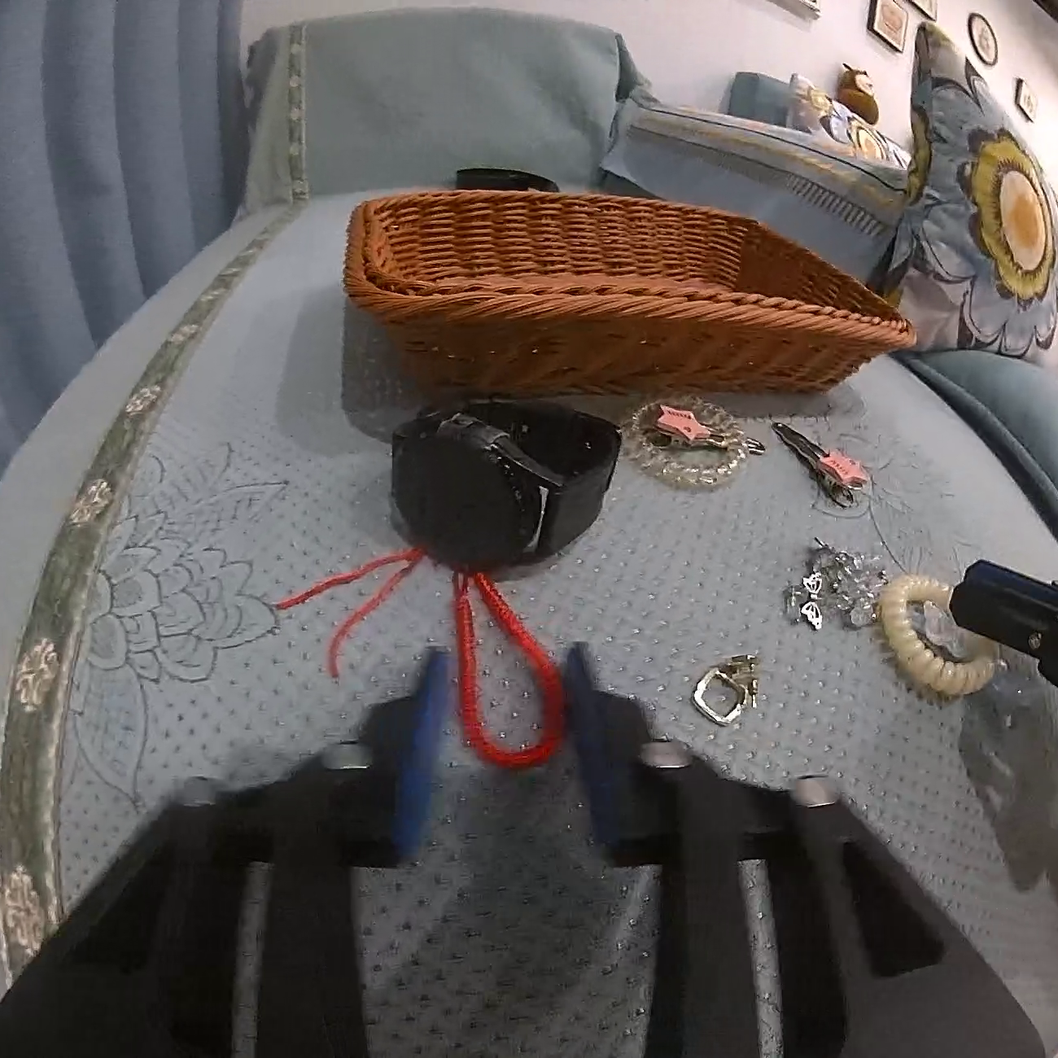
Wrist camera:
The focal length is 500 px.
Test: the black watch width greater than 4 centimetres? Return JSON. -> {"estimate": true}
